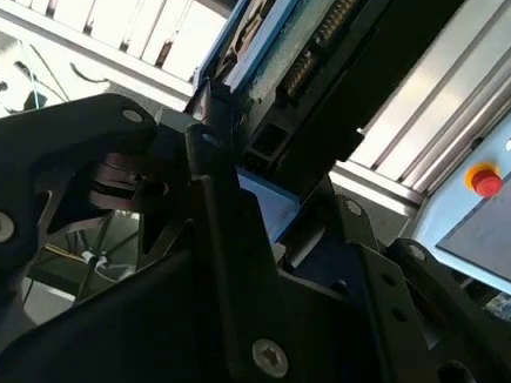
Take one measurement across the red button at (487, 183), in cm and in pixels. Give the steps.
True size ≈ 3.1 cm
Endpoints: (476, 172), (497, 193)
Size in pixels = √((497 − 476)² + (193 − 172)²) = 30 px
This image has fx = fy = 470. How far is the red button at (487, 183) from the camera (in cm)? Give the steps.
Depth = focal length × true size ÷ size in pixels = 470 × 3.1 ÷ 30 = 48.6 cm
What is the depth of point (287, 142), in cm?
12.5
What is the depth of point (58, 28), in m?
0.48
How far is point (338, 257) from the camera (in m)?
0.11
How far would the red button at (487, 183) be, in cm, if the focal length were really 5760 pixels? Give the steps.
Depth = focal length × true size ÷ size in pixels = 5760 × 3.1 ÷ 30 = 595.2 cm
